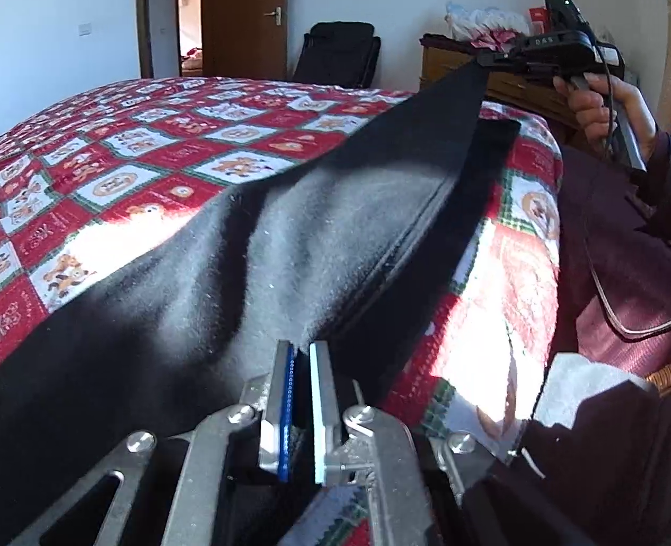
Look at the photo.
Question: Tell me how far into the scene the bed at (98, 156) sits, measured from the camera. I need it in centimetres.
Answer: 33.9 cm

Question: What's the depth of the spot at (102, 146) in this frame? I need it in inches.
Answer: 14.3 in

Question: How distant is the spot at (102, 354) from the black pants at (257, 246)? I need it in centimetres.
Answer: 10.7 cm

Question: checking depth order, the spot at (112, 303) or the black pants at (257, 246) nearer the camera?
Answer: the spot at (112, 303)

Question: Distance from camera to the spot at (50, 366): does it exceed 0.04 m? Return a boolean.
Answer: true

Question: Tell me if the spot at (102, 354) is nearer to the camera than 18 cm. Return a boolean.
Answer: true

